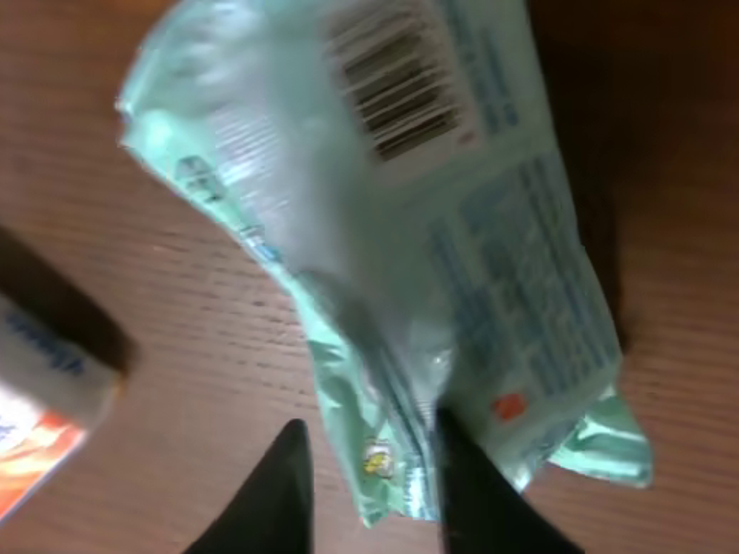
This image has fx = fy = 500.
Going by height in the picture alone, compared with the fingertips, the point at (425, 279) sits higher.
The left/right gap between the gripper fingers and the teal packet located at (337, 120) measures 3 millimeters left.
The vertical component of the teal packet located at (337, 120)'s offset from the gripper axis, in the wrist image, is 62 millimeters up.
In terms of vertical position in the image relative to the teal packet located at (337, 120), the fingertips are further down.
